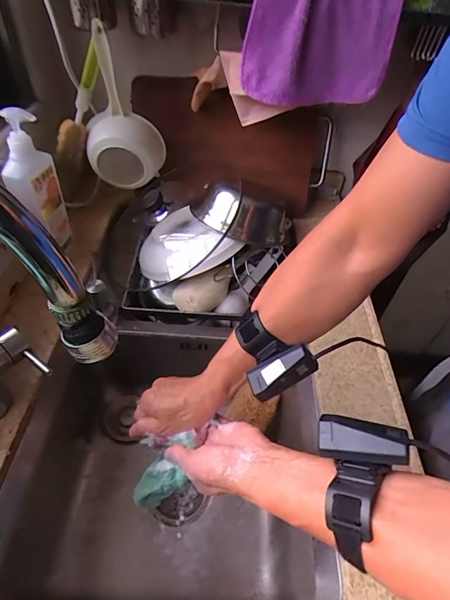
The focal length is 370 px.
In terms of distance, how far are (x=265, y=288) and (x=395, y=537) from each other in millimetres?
241

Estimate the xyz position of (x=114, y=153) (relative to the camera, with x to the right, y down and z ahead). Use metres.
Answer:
(-0.192, -0.254, 0.648)

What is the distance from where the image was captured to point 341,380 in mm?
534

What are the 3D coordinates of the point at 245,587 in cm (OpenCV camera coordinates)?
(2.9, 41.1, 53.4)

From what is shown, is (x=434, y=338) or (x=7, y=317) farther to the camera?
(x=434, y=338)

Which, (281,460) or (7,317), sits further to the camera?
(7,317)

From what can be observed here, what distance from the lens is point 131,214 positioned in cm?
76.0

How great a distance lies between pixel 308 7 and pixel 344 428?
21.69 inches

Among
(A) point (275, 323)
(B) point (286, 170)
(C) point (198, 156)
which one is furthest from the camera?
(B) point (286, 170)

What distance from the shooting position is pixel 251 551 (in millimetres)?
573

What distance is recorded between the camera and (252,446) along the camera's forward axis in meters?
0.378

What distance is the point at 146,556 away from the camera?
1.836 feet

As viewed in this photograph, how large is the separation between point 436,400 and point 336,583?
0.251 m

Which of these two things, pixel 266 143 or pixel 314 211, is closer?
pixel 266 143

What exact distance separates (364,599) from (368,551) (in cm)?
14.9

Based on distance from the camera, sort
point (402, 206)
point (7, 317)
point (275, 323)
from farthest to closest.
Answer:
point (7, 317)
point (275, 323)
point (402, 206)

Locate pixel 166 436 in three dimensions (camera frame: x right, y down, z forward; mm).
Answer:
(-69, 160, 439)

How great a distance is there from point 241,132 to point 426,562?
671 mm

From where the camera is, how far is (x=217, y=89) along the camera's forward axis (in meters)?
0.656

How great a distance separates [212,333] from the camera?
2.032ft

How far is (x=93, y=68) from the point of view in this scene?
584 millimetres

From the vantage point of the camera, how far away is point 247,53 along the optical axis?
557mm

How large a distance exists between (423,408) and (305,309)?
0.262 m
